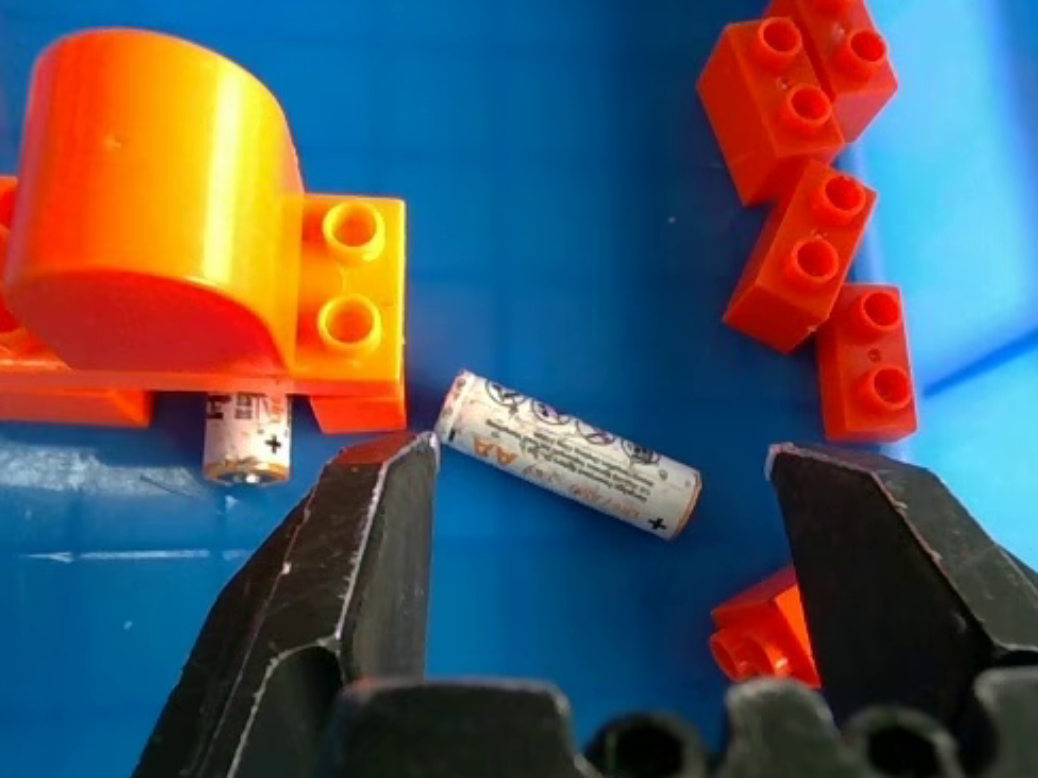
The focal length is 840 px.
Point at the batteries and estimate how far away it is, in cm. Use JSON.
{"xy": [571, 455], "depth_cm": 14.7}
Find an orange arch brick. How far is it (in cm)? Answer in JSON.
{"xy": [152, 203], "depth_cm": 9.6}
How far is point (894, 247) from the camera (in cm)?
17.0
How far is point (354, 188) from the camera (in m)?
0.167
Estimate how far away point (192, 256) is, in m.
0.096
